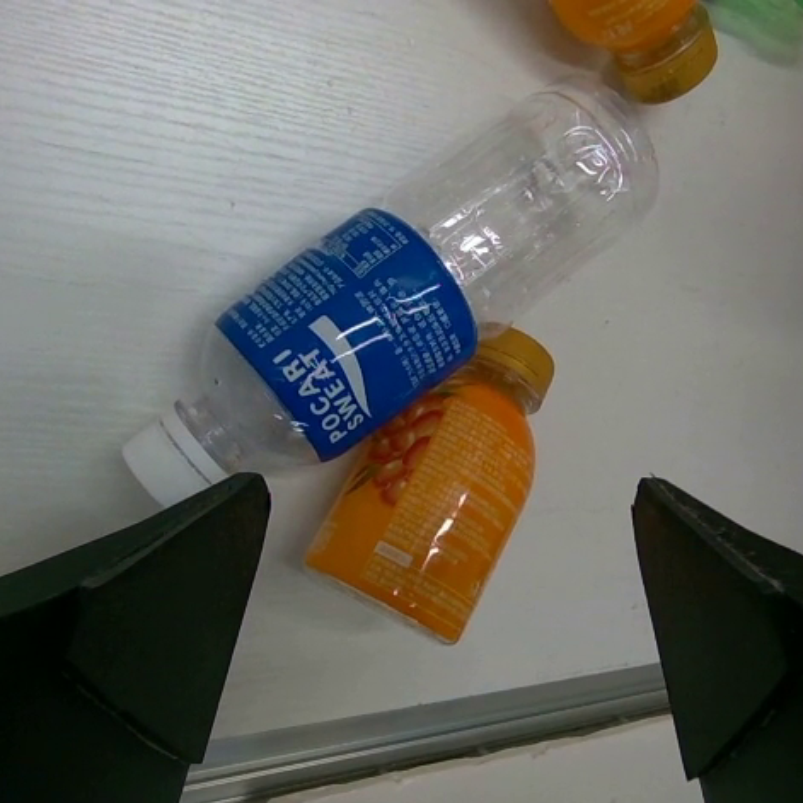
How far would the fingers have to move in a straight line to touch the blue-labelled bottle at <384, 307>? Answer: Roughly 8 cm
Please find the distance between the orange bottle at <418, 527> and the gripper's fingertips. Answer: Roughly 7 cm
